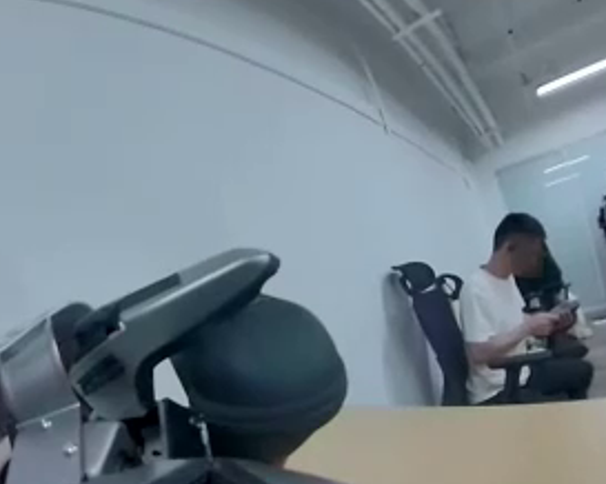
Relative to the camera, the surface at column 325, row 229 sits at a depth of 1383 millimeters.
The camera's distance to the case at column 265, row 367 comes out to 136 millimeters.
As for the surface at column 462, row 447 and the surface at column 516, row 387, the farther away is the surface at column 516, row 387.
